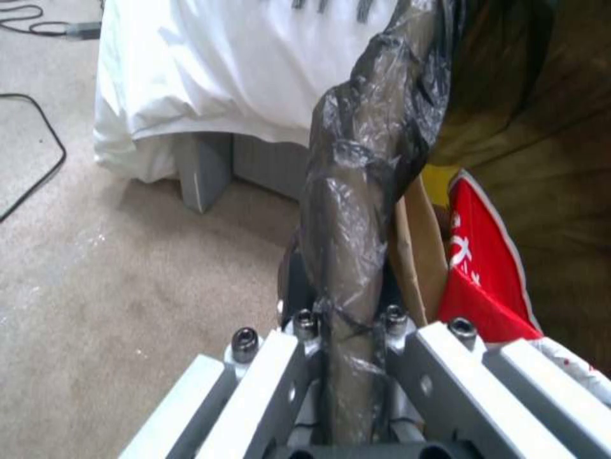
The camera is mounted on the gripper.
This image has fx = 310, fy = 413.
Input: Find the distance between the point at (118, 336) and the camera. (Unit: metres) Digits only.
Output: 0.467
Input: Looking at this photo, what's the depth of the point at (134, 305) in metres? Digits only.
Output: 0.501
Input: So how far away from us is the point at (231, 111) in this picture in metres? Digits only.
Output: 0.498
